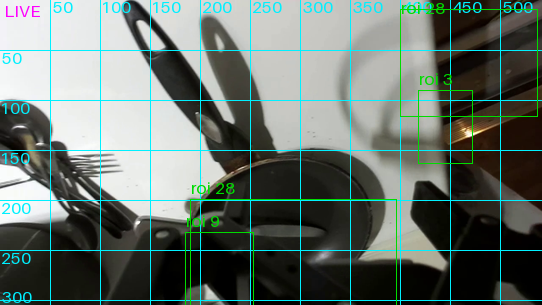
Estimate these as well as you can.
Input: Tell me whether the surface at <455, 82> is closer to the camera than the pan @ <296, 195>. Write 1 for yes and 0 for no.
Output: 0
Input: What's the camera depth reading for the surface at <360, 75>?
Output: about 12.1 inches
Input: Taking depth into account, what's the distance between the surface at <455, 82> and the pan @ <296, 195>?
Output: about 46.4 inches
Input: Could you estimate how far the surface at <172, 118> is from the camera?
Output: about 11.9 inches
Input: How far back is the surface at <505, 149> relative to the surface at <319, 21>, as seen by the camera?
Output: about 42.9 inches
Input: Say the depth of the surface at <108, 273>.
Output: about 15.1 inches
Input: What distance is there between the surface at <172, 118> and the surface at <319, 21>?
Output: about 6.5 inches
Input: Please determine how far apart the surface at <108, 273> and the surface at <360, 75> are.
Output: about 14.7 inches
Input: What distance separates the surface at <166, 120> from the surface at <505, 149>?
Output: about 61.1 inches
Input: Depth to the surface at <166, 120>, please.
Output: about 11.9 inches
